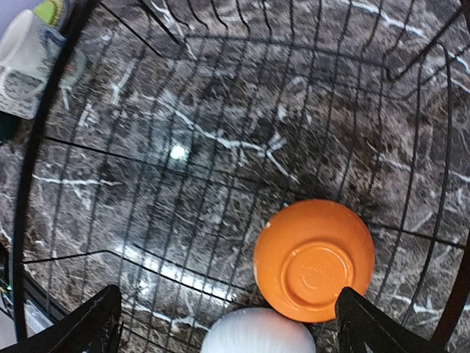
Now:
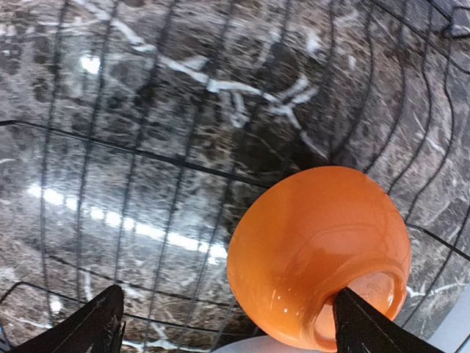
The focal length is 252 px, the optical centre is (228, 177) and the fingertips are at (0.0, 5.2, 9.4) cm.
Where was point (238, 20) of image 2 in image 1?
[239, 108]
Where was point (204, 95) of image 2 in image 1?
[223, 149]
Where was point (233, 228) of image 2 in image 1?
[240, 226]
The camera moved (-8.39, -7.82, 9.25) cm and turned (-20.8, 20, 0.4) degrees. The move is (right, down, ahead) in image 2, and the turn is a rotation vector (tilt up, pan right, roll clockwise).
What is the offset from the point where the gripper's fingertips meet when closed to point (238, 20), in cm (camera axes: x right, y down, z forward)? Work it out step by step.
Match in image 1: (239, 108)
Lens distortion: significant, but it mostly cancels in the depth
Corrected for the turn = (239, 108) rotated by (20.8, -20, -0.4) degrees = (139, -15)
Shift in x = 139 − 238 = -99 px
Pixels from centre = 139 − 228 = -89 px
Depth = (focal length × move right − pixels from centre × move ahead) ÷ shift = (252 × (-8.39) − (-89) × 9.25) ÷ (-99) = (-2114.28 − (-823.25)) ÷ (-99) = -1291.03 ÷ (-99) = 13.0 cm
Right of the camera ≈ 0.6 cm
Down from the camera ≈ -9.3 cm
Offset = (right, down, depth) − fingertips = (0.6, -9.3, 13.0) − (0.0, 5.2, 9.4) = (0.6, -14.5, 3.6) cm
If I closed now, would that point be between the fingertips? no
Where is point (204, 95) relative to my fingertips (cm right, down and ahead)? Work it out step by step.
Match in image 1: (223, 149)
Lens distortion: small
Corrected for the turn = (223, 149) rotated by (20.8, -20, -0.4) degrees = (122, 41)
Shift in x = 122 − 204 = -82 px
Pixels from centre = 122 − 228 = -106 px
Depth = (focal length × move right − pixels from centre × move ahead) ÷ shift = (252 × (-8.39) − (-106) × 9.25) ÷ (-82) = (-2114.28 − (-980.5)) ÷ (-82) = -1133.78 ÷ (-82) = 13.8 cm
Right of the camera = (x − centre x) × depth ÷ focal length = (204 − 228) × 13.8 ÷ 252 = -1.3 cm
Down from the camera = (y − centre y) × depth ÷ focal length = (95 − 177) × 13.8 ÷ 252 = -4.5 cm
Offset = (right, down, depth) − fingertips = (-1.3, -4.5, 13.8) − (0.0, 5.2, 9.4) = (-1.3, -9.7, 4.4) cm
If I closed now, would that point be between the fingertips? no
